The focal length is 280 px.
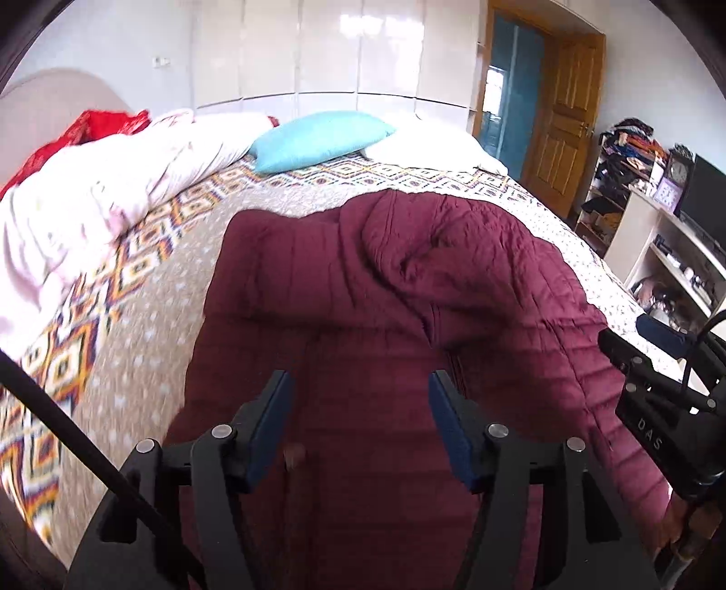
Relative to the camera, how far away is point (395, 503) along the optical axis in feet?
0.511

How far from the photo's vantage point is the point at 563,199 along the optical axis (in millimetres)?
2061

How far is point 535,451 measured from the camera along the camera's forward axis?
2.46 inches

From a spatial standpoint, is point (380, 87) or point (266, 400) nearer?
point (266, 400)

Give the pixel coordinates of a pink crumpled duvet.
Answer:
[114, 191]

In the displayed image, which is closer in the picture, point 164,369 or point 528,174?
point 164,369

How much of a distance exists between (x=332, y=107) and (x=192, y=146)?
150.5 centimetres

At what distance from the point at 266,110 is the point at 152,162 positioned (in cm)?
162.7

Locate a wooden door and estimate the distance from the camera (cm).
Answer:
[567,123], 173.7 cm

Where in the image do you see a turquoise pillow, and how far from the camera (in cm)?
[318, 141], 70.5 cm

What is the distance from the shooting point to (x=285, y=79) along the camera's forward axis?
1.480 meters

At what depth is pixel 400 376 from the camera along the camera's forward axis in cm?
23.9

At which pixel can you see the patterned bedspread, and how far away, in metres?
(150, 254), 0.407 metres

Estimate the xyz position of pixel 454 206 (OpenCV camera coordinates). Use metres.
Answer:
(0.129, -0.134, 0.356)

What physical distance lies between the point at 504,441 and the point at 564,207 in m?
2.952

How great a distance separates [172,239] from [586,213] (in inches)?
106.46

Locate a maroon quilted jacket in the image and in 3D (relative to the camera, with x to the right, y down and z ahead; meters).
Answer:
(386, 291), at (0.024, -0.011, 0.260)

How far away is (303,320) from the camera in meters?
0.269

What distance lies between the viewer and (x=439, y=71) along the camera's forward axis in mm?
1467

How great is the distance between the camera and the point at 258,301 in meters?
0.260

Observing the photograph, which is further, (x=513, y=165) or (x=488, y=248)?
(x=513, y=165)

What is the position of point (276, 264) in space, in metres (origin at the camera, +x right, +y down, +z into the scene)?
(-0.086, -0.039, 0.275)
